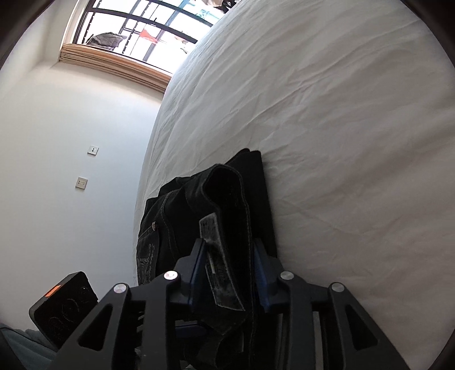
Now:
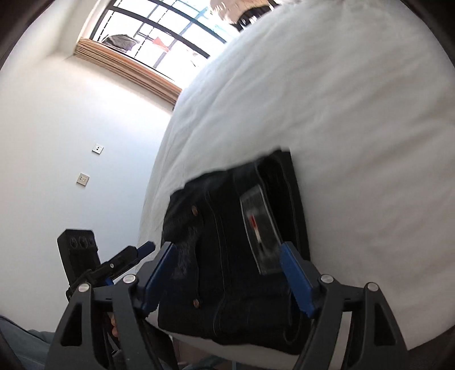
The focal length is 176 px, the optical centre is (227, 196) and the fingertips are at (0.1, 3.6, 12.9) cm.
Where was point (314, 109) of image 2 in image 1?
[294, 89]
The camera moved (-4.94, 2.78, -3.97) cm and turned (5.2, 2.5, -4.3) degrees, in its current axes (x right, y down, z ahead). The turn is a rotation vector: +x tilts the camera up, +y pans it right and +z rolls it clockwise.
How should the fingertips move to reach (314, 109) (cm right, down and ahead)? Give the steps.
In image 1: (294, 89)
Lens distortion: too large to triangulate
Depth ≈ 19.6 cm
Right of the camera ≈ 11.8 cm
Down from the camera ≈ -11.8 cm
From the fingertips = (right, down, depth) - fingertips = (11.8, -11.8, 19.6) - (0.1, 3.6, 12.9) = (11.7, -15.4, 6.7) cm
Between the fingers? no
